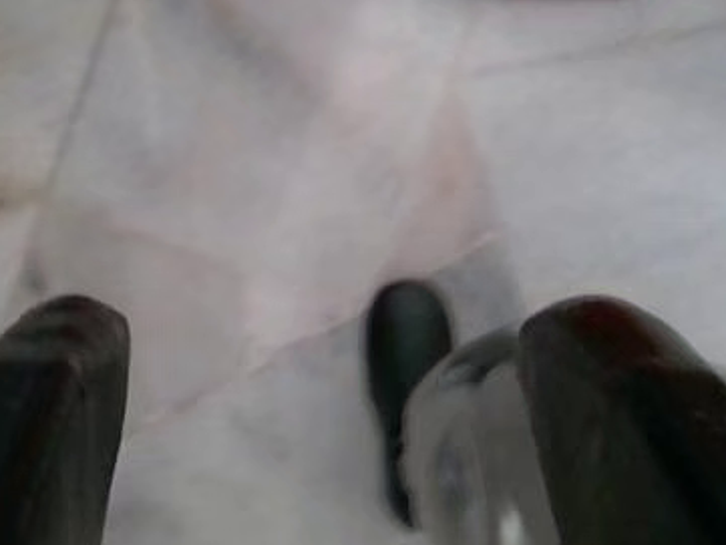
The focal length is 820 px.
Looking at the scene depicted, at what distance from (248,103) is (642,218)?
1.020ft

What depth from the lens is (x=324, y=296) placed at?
0.63m

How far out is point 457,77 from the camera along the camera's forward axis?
62.7 cm

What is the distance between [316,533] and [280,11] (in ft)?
1.34

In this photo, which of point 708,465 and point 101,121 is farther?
point 101,121

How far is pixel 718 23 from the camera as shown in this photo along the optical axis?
634mm

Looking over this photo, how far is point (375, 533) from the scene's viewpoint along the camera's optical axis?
642mm

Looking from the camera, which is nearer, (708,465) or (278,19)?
(708,465)

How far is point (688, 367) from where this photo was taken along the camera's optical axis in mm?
81

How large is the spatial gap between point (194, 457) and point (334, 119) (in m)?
0.29

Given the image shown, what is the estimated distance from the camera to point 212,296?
0.63 m

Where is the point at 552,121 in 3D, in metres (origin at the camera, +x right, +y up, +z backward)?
(0.140, 0.113, -0.632)

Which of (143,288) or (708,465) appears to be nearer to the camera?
(708,465)

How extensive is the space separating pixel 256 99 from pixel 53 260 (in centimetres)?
20.5

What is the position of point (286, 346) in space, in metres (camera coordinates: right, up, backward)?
(-0.060, -0.059, -0.632)

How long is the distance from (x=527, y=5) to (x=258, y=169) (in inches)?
9.29

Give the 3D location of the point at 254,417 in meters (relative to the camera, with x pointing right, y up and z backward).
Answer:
(-0.086, -0.115, -0.634)

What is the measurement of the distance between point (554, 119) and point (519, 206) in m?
0.07

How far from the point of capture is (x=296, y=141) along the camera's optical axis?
62.6 centimetres

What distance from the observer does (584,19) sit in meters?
0.63

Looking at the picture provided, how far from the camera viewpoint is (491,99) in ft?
2.06
